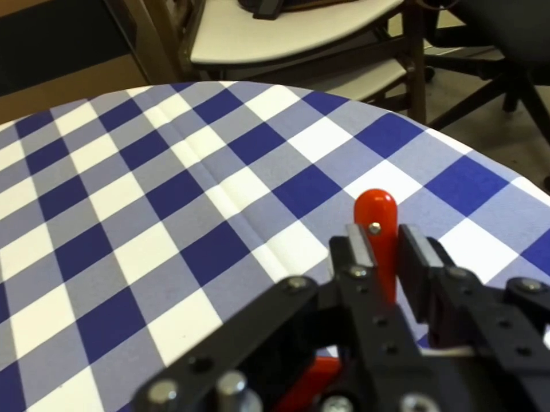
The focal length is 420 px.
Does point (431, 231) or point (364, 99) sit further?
point (364, 99)

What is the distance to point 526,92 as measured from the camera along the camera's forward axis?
1.080m

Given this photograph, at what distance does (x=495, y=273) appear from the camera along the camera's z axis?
9.92 inches

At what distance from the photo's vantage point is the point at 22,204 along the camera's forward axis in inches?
16.84

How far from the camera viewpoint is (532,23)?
2.642ft

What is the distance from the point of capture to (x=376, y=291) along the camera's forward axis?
113 millimetres

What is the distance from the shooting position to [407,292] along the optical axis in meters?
0.147

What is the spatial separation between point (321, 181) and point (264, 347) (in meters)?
0.254

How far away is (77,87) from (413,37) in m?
0.778

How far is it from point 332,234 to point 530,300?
0.641 ft

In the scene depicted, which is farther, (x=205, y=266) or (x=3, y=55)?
(x=3, y=55)

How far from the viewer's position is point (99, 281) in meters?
0.335

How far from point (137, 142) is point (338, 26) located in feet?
1.769

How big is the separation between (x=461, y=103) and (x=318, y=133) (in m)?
1.007

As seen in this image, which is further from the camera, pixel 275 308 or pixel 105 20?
pixel 105 20

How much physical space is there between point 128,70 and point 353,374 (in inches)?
41.35

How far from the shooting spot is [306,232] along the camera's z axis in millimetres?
311

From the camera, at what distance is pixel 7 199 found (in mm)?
440

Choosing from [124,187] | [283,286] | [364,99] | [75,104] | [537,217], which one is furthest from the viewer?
[364,99]

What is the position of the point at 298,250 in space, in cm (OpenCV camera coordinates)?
(1.7, 3.2, 30.2)

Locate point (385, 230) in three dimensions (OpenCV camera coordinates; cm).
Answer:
(4.4, 1.0, 16.4)

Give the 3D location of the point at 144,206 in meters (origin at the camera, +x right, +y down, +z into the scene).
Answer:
(-0.115, 0.000, 0.378)

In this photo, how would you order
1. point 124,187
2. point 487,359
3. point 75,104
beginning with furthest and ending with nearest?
point 75,104 > point 124,187 > point 487,359
